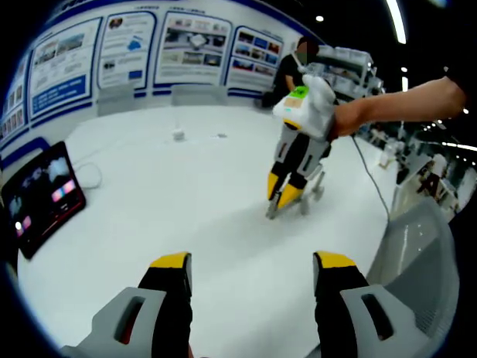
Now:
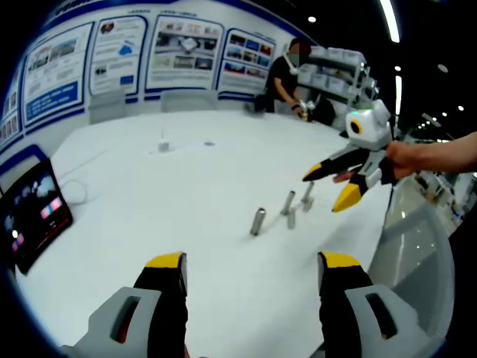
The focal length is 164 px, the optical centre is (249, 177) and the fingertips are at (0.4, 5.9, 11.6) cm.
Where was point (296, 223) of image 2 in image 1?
[308, 211]
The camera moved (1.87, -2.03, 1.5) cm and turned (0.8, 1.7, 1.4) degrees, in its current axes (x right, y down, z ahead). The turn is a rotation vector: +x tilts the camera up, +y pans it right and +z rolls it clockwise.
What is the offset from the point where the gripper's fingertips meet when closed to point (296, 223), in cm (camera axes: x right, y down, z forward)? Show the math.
Same point in image 1: (308, 211)
Lens distortion: too large to triangulate
Depth ≈ 31.8 cm
Right of the camera ≈ 9.5 cm
Down from the camera ≈ 9.4 cm
From the fingertips = (right, down, depth) - fingertips = (9.5, 9.4, 31.8) - (0.4, 5.9, 11.6) = (9.1, 3.5, 20.2) cm
Between the fingers? no
